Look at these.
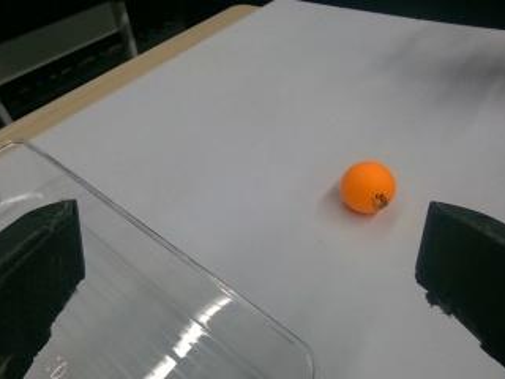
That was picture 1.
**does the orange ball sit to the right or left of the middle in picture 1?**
Right

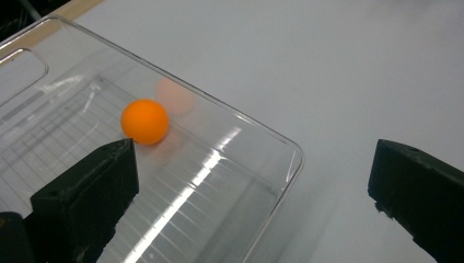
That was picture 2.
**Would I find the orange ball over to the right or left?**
Left

